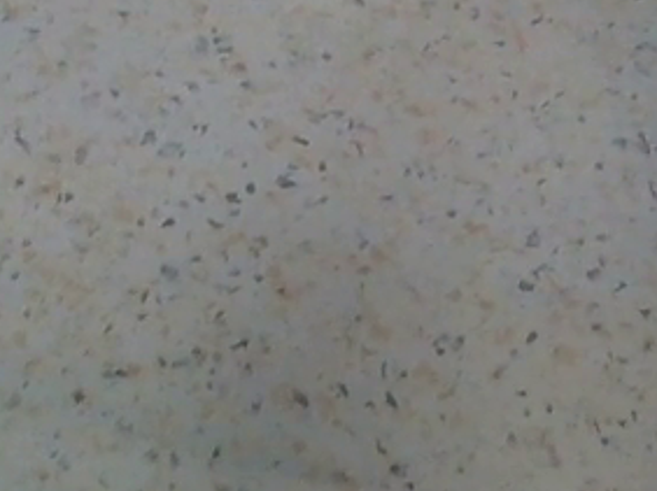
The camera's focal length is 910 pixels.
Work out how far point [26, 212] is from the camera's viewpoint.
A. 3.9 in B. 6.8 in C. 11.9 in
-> B
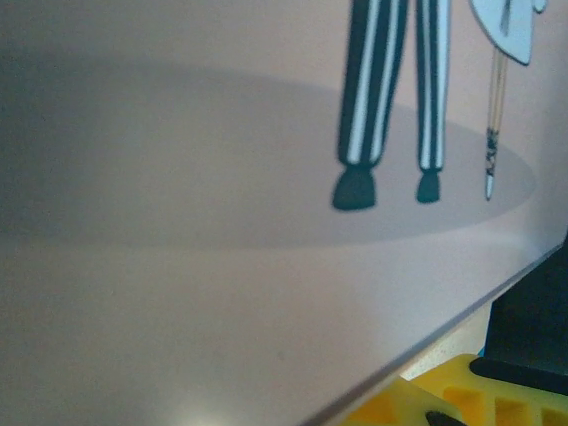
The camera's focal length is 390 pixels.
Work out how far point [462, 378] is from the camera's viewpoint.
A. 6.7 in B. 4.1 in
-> B
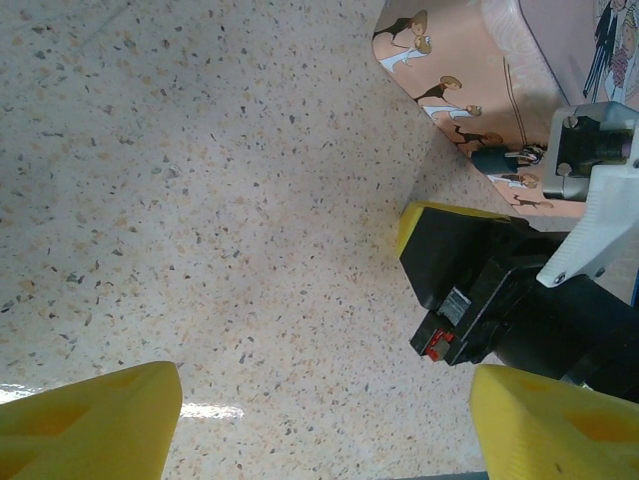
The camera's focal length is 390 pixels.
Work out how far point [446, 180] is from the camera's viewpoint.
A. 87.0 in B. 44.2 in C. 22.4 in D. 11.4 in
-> D
